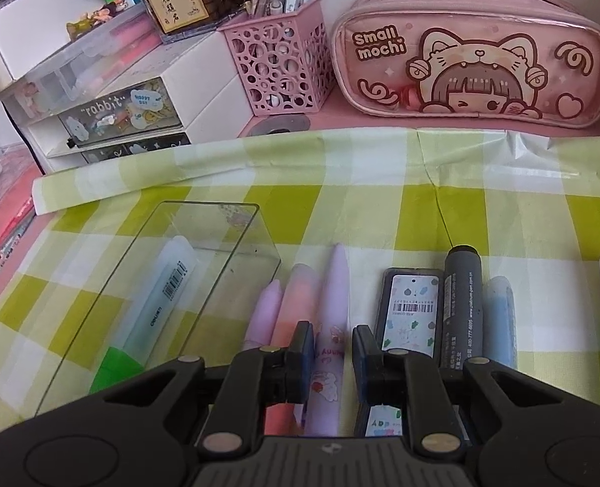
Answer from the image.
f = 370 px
Q1. Give an estimate of the distance between the correction tape located at 411,304 and the pink pencil case located at 473,60. Give it in cm. Roughly is fine. Spell it out.
A1. eighteen centimetres

Q2. Give the 3D distance separating the point at 406,1 and the black marker located at 463,299. Give it in cm. Roughly is fine. Spell it out.
A2. nineteen centimetres

Q3. How much farther into the scene does the pink pencil case located at 473,60 lie than the correction tape located at 411,304 (cm)? Roughly is fine. Spell it out.
A3. five centimetres

Q4. The point at 462,476 further away than the pink pen holder located at 281,60?
A4. no

Q5. Could you estimate how far the small lilac pen located at 265,311 is from the camera (cm)? Roughly is fine. Spell it out.
A5. eighteen centimetres

Q6. Depth of the point at 406,1 from the viewer (cm)? Roughly is fine. Spell it out.
A6. twenty centimetres

Q7. I'd like the distance from the camera to the black marker located at 463,299. Give it in cm. Roughly is fine. Spell it out.
A7. fifteen centimetres

Q8. Is the salmon highlighter located at 301,294 nearer the camera than the pale blue pen located at 500,319 is?
A8. no

